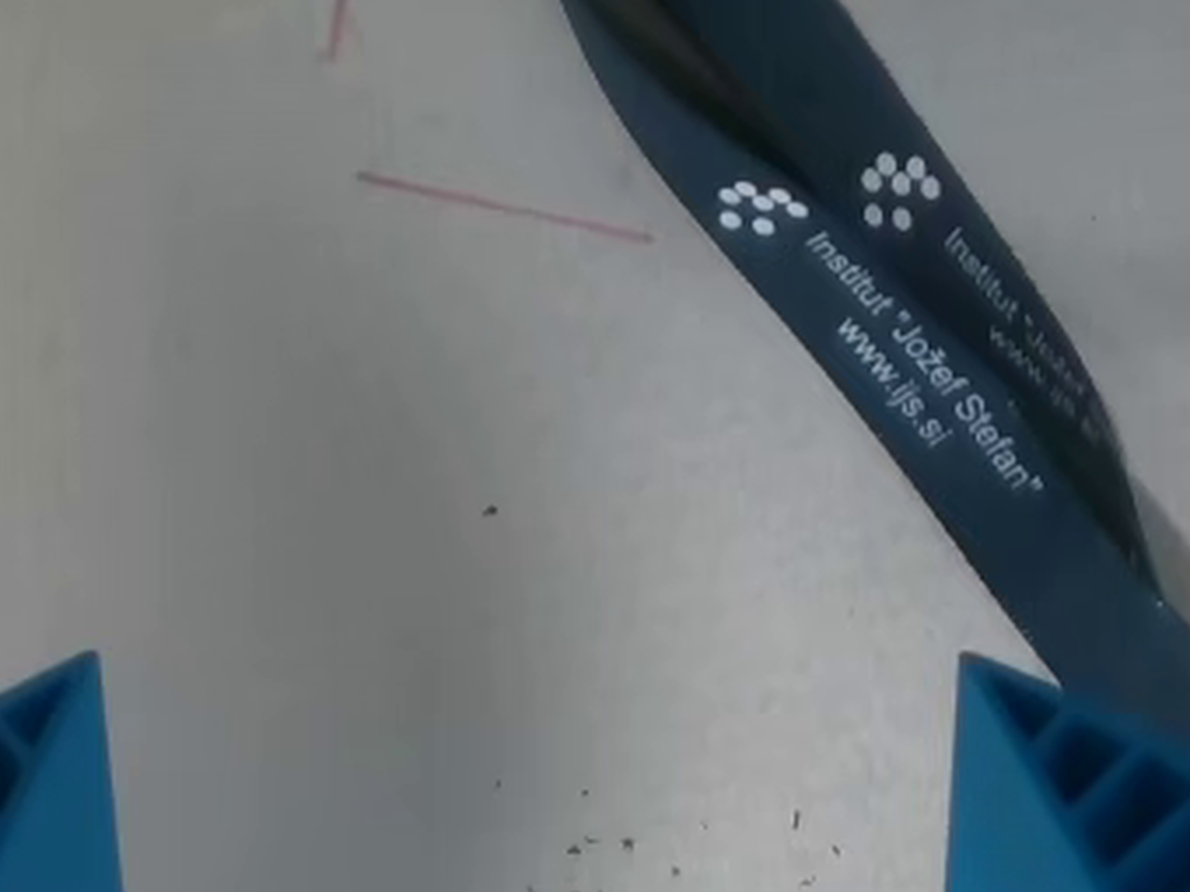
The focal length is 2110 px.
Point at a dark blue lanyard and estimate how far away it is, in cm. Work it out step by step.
Pixel: (736, 71)
Endpoints: (826, 370), (1004, 245)
Span in pixels = sqrt((1004 - 826)**2 + (370 - 245)**2) = 218 px
True span ~ 3.2 cm
Depth = focal length * true span / span in pixels = 2110 * 3.2 / 218 = 31.0 cm
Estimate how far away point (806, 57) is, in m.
0.306
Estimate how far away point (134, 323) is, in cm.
32.8
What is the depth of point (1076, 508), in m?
0.326
